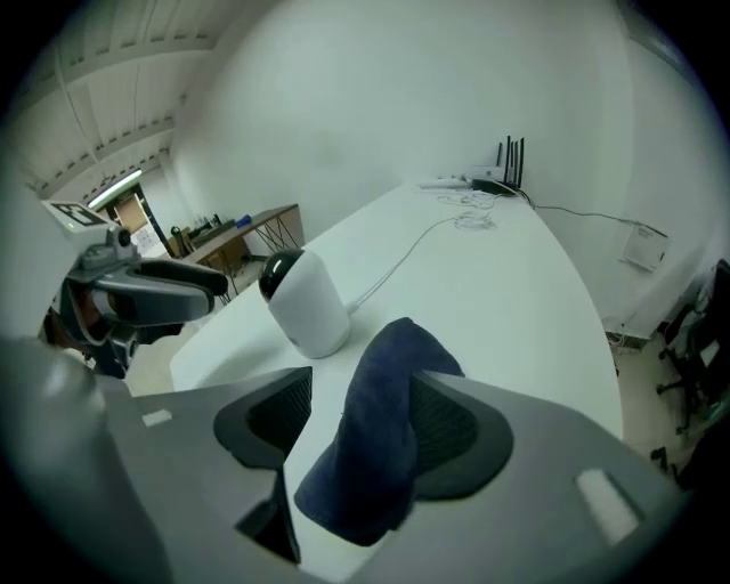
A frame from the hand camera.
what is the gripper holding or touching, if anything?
a dark blue cloth
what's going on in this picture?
a gripper has a dark blue cloth between its jaws over a white table, with a white rounded device with a black front, some cables and another robot arm nearby.
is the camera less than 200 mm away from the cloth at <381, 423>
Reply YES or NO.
YES
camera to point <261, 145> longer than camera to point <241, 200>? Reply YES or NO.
NO
